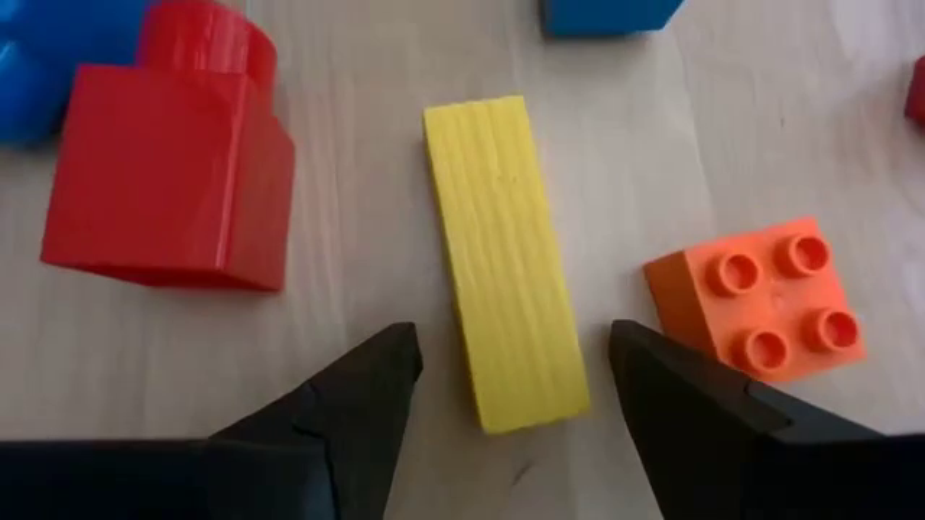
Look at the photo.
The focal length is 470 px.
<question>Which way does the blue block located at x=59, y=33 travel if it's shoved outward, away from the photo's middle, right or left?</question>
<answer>left</answer>
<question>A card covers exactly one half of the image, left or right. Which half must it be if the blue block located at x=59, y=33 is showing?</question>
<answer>right</answer>
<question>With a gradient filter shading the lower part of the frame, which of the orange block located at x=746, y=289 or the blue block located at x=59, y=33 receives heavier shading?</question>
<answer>the orange block</answer>
